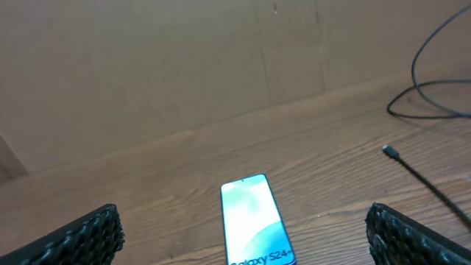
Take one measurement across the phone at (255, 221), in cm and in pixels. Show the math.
Real span: about 7.4 cm
Endpoints: (224, 224), (281, 219)
Span in the image = sqrt((281 - 224)^2 + (224 - 219)^2) = 57 px
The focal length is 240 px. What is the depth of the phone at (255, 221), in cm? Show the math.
Depth = focal length * real span / span in the image = 240 * 7.4 / 57 = 31.2 cm
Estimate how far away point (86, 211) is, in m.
0.421
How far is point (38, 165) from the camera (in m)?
0.620
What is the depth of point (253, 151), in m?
0.467
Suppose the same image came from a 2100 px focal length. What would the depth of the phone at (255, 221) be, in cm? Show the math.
Depth = focal length * real span / span in the image = 2100 * 7.4 / 57 = 272.6 cm
